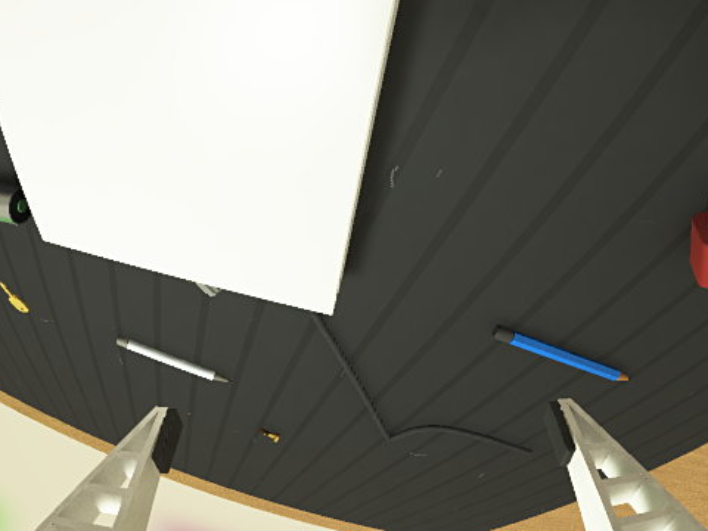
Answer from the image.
In this image, the box seen at 193,130 sits on the gripper's left.
Considering the pencil seen at 556,353 and the pen seen at 170,359, the one nearest the gripper tips turns out to be the pencil.
The gap from the gripper tips to the key is around 17 in.
To line the gripper up with the spot at 171,329, it needs to move 6 in to the left.
Right now, the spot at 531,250 is 6 in from the gripper tips.
Distance from the claw tips to the spot at 382,316 is estimated at 8 in.
